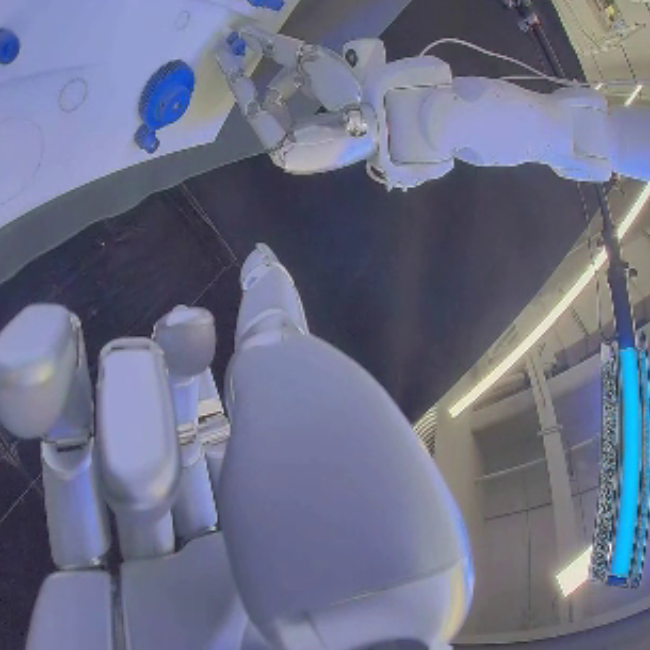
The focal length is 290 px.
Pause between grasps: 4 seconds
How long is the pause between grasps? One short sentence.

The pause between grasps is 4 seconds.

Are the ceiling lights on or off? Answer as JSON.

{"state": "on"}

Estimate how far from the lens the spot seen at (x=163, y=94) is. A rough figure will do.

20 centimeters

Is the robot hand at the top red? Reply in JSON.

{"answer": "no"}

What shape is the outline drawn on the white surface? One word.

Circle

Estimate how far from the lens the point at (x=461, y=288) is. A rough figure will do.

98 centimeters

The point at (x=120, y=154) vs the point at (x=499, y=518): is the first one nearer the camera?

Yes

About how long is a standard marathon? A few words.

About 42 kilometres

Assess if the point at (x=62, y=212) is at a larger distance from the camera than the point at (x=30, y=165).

Yes

